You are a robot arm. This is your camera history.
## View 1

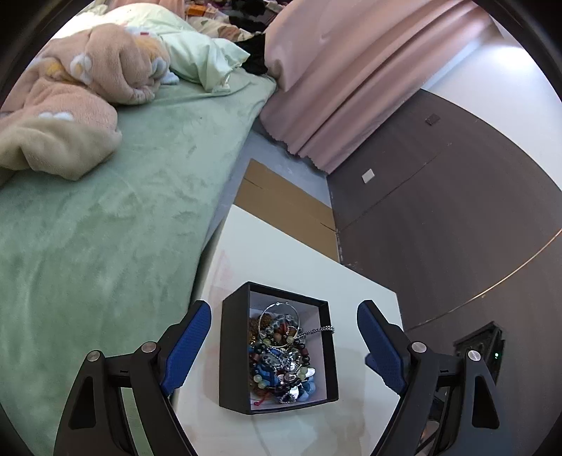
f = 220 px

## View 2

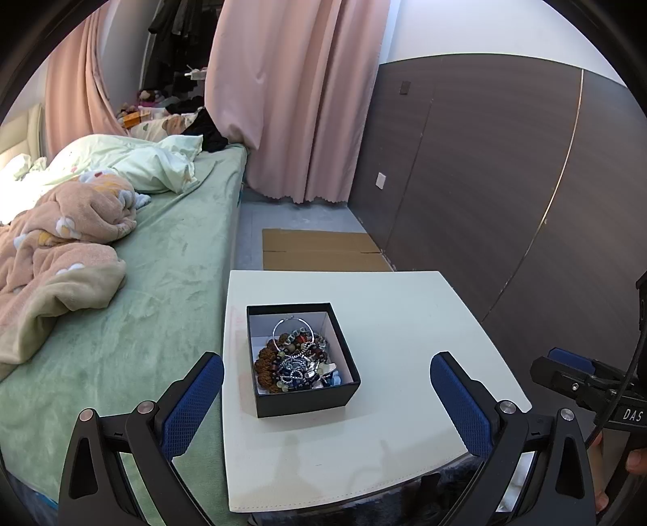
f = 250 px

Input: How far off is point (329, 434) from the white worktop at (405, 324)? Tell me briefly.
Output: Roughly 22 cm in a straight line.
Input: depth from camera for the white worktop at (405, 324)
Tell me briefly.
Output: I'd estimate 38 cm.
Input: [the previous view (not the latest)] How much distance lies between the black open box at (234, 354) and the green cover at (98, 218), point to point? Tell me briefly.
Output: Around 20 cm.
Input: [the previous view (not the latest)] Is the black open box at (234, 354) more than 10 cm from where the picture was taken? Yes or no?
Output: Yes
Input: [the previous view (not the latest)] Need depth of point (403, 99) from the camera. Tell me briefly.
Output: I'd say 114 cm.
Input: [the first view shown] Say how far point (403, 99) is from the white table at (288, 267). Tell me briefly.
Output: Around 163 cm, point to point.
